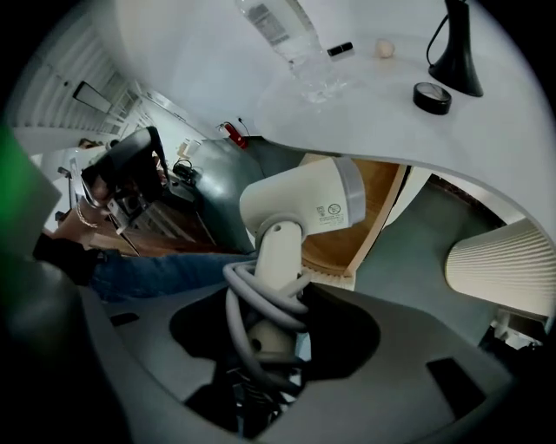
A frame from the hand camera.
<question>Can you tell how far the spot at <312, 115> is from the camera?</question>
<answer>approximately 16.3 cm</answer>
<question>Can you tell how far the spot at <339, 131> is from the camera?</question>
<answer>approximately 13.2 cm</answer>
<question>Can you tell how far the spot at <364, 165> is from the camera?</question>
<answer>approximately 29.4 cm</answer>
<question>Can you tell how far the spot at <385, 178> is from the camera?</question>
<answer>approximately 25.5 cm</answer>
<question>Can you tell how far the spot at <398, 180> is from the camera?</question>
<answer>approximately 20.5 cm</answer>
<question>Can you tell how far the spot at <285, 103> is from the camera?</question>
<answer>approximately 21.4 cm</answer>
